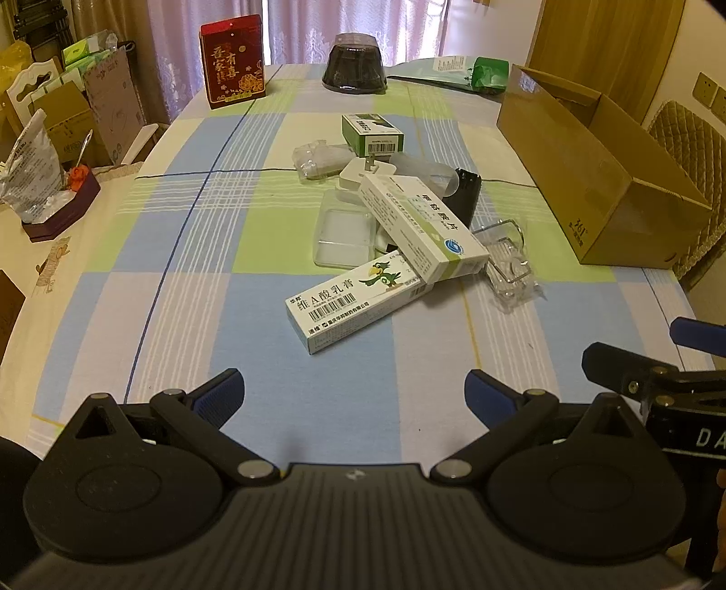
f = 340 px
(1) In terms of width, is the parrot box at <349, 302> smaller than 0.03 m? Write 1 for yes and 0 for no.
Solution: 0
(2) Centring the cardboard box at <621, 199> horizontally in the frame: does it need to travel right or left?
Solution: Left
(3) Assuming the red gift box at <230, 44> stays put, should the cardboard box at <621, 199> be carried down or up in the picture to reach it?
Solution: Up
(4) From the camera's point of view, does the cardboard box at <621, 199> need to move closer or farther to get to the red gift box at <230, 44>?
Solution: Farther
